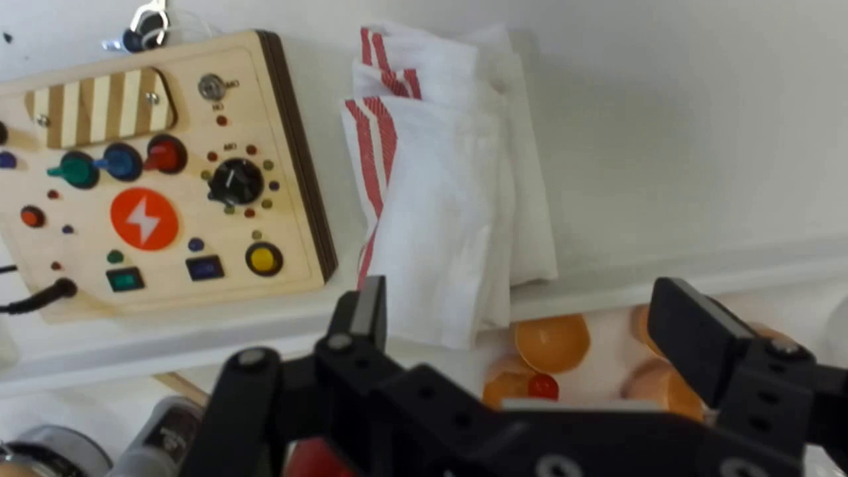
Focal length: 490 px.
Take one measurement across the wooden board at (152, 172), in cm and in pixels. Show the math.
Real span ≈ 14.6 cm
Edges: (129, 56), (180, 306)
Apparent span = √((180 − 129)² + (306 − 56)²) = 255 px
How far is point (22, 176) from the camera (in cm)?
28.2
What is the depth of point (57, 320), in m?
0.318
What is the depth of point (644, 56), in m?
0.259
